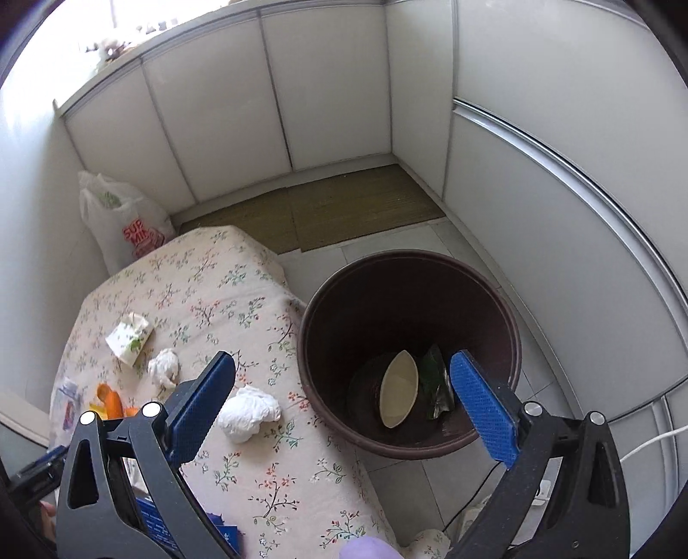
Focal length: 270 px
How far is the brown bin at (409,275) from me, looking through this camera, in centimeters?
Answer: 37.1cm
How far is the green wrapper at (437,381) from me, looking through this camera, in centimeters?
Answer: 42.5cm
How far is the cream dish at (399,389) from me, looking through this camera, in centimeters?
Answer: 41.7cm
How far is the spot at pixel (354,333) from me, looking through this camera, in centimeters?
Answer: 41.9cm
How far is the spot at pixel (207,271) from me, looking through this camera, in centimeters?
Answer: 41.5cm
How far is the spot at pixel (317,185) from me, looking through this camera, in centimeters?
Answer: 101.3cm
